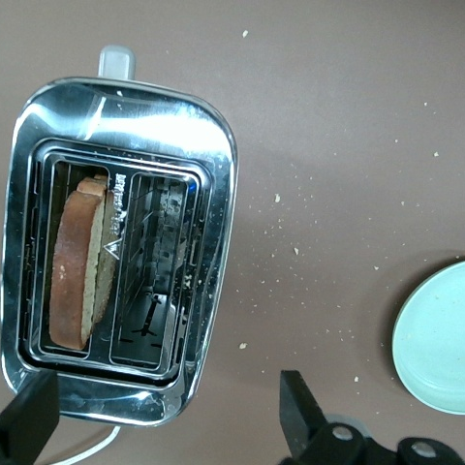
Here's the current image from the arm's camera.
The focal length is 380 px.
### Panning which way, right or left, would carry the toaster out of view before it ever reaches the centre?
right

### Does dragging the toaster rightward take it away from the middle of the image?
no

